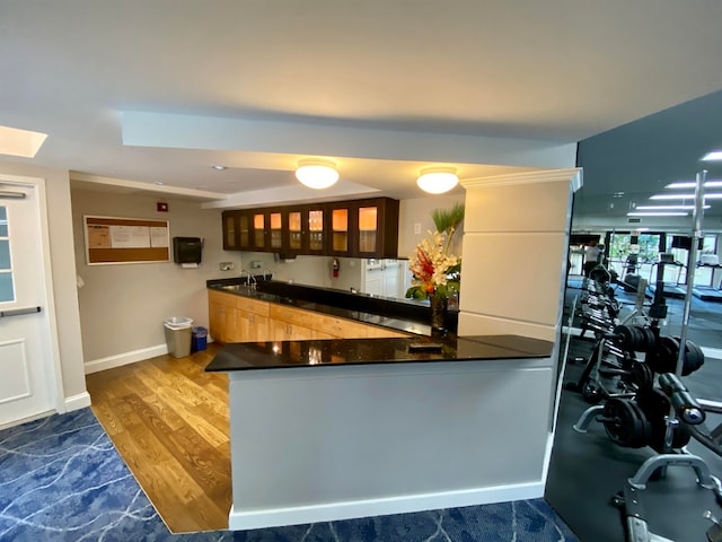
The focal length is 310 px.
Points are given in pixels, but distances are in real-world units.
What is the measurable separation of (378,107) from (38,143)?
7.97 feet

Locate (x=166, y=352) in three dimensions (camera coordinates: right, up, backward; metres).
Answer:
(-2.81, -1.18, -4.42)

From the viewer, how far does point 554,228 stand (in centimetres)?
185

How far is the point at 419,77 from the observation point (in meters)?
1.10

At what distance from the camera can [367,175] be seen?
81.4 inches

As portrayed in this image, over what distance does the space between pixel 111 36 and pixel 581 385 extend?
4.61m

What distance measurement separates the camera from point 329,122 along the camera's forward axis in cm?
154

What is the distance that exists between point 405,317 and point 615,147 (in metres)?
2.33

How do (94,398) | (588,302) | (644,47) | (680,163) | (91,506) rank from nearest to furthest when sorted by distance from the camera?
(644,47) → (91,506) → (680,163) → (94,398) → (588,302)

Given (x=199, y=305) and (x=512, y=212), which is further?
(x=199, y=305)

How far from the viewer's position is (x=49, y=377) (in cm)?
289

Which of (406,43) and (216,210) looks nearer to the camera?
(406,43)

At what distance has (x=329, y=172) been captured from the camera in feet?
5.55

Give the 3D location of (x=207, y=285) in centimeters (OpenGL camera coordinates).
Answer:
(-244, -22, -485)

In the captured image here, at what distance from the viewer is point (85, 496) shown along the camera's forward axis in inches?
77.8

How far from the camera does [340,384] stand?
1746 mm

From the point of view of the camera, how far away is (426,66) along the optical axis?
1.03m

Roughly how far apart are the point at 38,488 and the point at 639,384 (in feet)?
14.4

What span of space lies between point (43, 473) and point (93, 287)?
2243 mm

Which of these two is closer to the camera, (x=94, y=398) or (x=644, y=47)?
(x=644, y=47)

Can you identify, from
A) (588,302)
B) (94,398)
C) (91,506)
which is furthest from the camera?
(588,302)

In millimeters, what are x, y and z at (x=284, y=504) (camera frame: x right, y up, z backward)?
(-443, -1354, -1779)

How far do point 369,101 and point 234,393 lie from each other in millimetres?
1588
